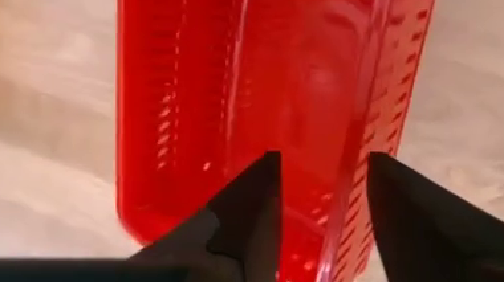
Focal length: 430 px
the tilted red basket at <257, 44> lateral offset from the gripper axis = 2.6 cm to the left
the tilted red basket at <257, 44> approach depth from the jaw tips = 11.9 cm
in-hand camera vertical offset from the gripper axis to the tilted red basket at <257, 44> = 0.8 cm up
